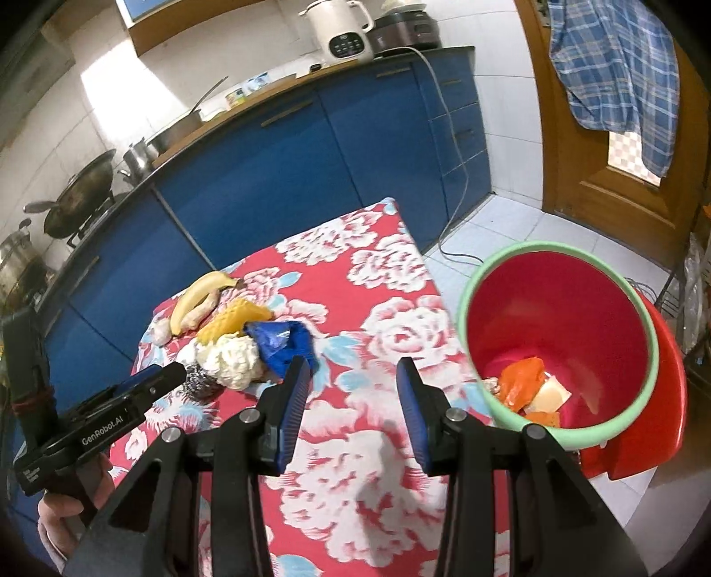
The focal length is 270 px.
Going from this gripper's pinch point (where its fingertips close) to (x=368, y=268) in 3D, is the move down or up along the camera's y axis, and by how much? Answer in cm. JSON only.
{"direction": "up", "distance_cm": 6.8}

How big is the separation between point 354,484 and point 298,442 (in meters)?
0.07

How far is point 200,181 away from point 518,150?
123.8 cm

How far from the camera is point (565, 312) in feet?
1.02

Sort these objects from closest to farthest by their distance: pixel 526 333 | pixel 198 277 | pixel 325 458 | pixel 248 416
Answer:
pixel 248 416 < pixel 325 458 < pixel 526 333 < pixel 198 277

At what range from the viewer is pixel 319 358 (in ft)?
0.89

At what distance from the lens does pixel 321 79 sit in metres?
0.55

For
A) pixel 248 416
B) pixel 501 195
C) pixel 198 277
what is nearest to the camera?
pixel 248 416

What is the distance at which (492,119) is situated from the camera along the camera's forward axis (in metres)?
0.93

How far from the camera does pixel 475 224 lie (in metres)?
1.14

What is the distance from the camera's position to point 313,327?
0.30m

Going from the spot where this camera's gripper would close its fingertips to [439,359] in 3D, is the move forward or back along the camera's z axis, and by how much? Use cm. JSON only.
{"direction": "forward", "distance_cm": 9.6}

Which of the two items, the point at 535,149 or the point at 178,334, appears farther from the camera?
the point at 535,149

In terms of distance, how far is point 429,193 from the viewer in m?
0.97

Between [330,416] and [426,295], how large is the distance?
0.508 feet

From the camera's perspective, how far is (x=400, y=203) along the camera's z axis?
912 mm

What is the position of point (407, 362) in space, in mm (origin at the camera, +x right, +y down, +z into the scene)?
(23, 29, 112)

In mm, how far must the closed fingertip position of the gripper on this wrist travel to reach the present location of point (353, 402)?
114

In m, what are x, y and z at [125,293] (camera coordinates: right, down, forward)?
(-0.577, -0.003, 0.511)

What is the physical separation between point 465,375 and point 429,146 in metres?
0.91

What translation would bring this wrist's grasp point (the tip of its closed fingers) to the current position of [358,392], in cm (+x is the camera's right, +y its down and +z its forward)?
(0.4, 5.1, 10.3)

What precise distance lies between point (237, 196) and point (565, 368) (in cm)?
78.8

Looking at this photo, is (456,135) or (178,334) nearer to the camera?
(178,334)

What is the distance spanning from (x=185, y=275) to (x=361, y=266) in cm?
51.1

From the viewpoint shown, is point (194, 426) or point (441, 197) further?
point (441, 197)

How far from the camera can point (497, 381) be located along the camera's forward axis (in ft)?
1.31

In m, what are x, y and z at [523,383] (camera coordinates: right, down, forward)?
(0.278, 0.147, 0.368)
